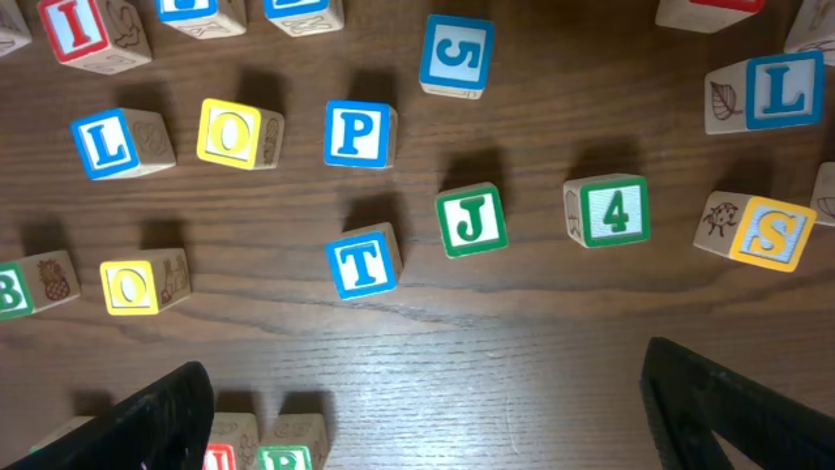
Operator: Starting at the small wooden cube seen at (146,282) and applying the offset to the yellow block seen at (778,222) twice, on which side of the yellow block seen at (778,222) do you land, right or left?
(A) left
(B) right
Robot: B
Operator: If this picture were projected onto a screen, which side would the yellow block seen at (778,222) be on for the audience in front: right or left?
(A) left
(B) right
Robot: B
